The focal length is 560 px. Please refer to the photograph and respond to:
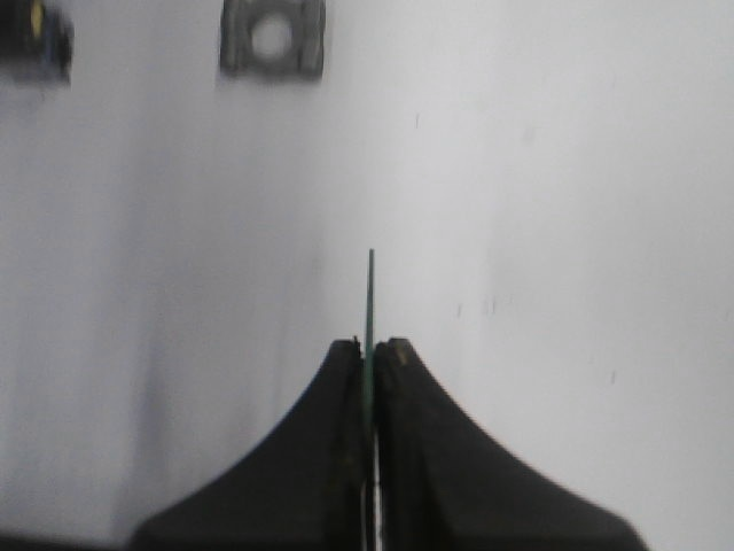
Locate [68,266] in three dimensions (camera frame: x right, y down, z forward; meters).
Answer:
(-0.148, 0.007, 0.282)

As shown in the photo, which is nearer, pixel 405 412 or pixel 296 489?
pixel 296 489

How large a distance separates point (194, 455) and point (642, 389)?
0.691ft

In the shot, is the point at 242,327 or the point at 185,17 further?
the point at 185,17

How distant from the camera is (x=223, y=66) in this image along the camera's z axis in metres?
0.292

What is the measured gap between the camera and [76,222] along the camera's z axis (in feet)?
0.935

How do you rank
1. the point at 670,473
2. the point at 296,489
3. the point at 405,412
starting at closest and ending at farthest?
the point at 296,489 → the point at 405,412 → the point at 670,473

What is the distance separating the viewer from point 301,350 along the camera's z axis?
271mm

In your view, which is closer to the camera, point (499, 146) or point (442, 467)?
point (442, 467)

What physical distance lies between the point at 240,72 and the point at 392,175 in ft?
0.311

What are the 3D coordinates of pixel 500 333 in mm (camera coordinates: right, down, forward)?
(63, 39, 269)

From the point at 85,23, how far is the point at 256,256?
153 mm

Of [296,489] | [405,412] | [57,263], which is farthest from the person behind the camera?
[57,263]

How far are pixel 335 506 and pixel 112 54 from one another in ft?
0.978

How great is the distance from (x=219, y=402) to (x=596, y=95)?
0.238 m

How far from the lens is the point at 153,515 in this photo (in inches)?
10.34

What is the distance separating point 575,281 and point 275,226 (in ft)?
0.484

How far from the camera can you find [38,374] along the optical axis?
0.274 meters

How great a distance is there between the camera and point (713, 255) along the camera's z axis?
0.895 feet

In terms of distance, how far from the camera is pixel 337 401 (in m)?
0.087

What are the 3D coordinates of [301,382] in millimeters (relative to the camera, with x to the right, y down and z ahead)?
(-32, 62, 269)

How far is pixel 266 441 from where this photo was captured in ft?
0.252

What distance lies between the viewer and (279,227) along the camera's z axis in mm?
281
